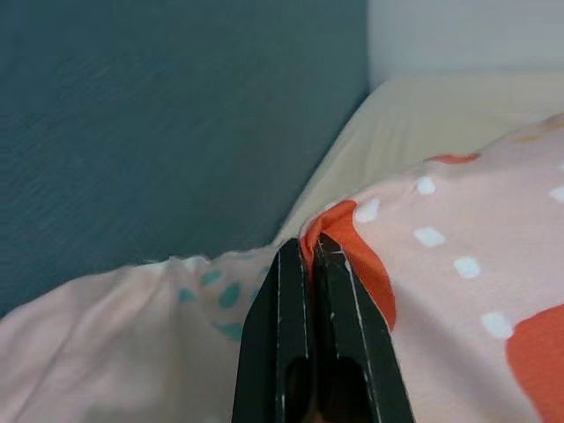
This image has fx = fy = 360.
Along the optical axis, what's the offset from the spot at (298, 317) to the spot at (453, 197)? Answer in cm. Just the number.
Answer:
5.9
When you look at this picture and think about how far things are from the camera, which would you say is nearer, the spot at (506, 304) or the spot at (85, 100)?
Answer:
spot at (506, 304)
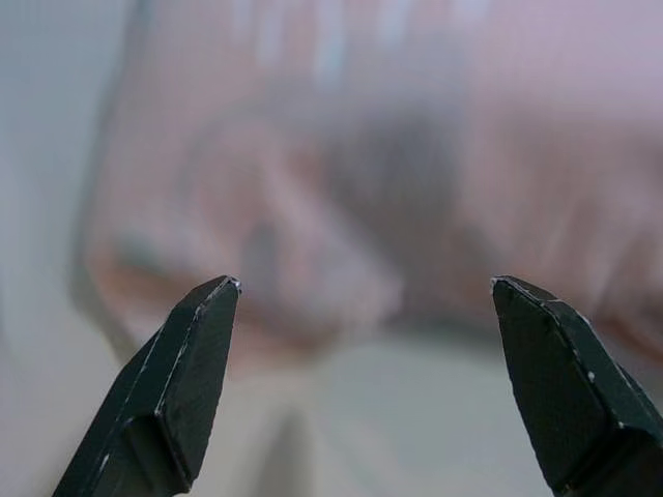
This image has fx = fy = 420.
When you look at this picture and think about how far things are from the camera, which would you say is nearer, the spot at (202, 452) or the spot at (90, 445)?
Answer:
spot at (90, 445)
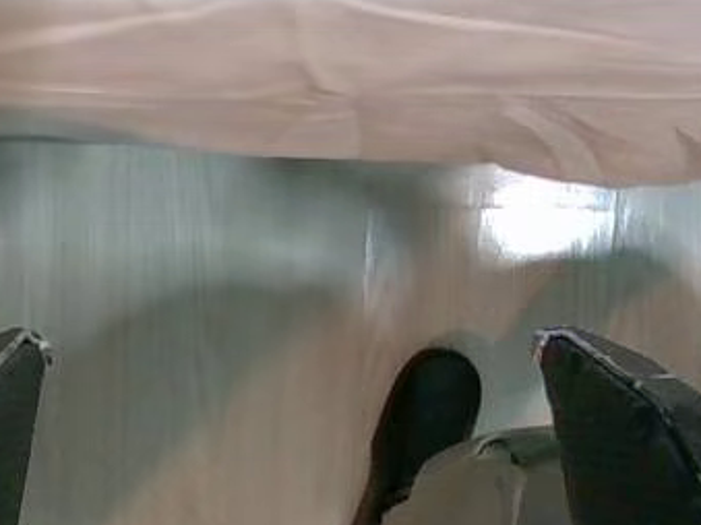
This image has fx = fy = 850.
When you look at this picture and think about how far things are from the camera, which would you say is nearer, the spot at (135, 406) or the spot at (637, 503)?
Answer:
spot at (637, 503)
